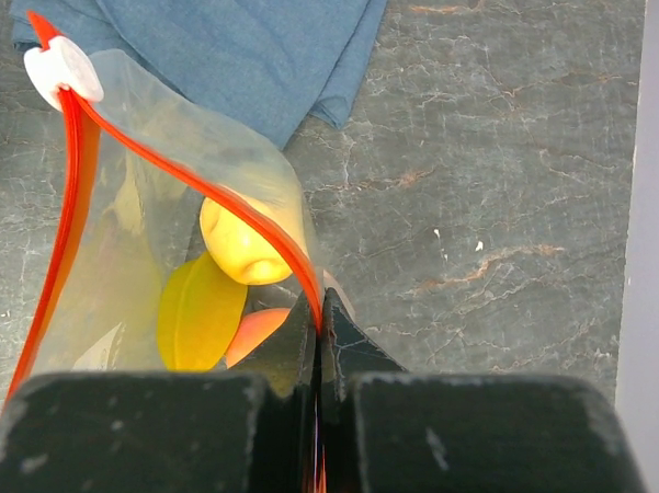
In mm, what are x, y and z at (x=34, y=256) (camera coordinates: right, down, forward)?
(-216, 8, 308)

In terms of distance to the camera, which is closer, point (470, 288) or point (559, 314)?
point (470, 288)

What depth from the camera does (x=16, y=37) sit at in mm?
297

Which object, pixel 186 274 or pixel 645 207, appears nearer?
pixel 186 274

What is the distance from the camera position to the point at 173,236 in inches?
13.05

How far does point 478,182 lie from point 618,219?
179 mm

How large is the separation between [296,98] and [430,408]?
34.5 centimetres

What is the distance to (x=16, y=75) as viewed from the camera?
0.313 m

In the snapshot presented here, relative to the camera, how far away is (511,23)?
1.450ft

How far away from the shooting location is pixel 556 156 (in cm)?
44.6

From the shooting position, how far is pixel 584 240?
449 millimetres

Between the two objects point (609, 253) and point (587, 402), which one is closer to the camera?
point (587, 402)

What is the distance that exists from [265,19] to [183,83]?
0.304 ft

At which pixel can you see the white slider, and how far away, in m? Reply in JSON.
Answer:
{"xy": [65, 70], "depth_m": 0.101}

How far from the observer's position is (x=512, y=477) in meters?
0.030

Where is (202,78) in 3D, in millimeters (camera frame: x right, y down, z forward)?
(-100, -132, 333)

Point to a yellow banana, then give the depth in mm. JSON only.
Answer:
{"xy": [199, 313], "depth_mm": 274}

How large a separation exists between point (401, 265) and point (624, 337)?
0.270 metres

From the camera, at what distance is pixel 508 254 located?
0.421 metres
